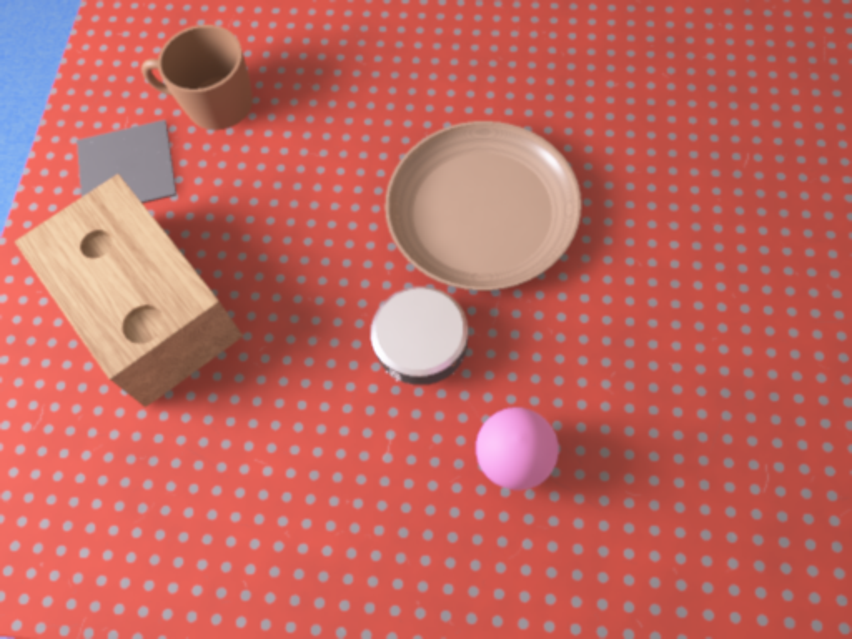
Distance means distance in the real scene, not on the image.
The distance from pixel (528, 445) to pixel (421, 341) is 13.6cm.
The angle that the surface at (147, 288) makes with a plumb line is 90°.
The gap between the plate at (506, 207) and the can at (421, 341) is 1.2cm.
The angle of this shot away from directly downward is 23°.
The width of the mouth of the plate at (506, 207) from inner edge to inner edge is 18.0cm.
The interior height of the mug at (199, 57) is 6.7cm.
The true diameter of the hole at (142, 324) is 3.6cm.
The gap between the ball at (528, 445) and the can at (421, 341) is 6.0cm.
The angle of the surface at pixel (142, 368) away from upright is 1°.
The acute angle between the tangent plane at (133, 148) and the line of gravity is 90°.
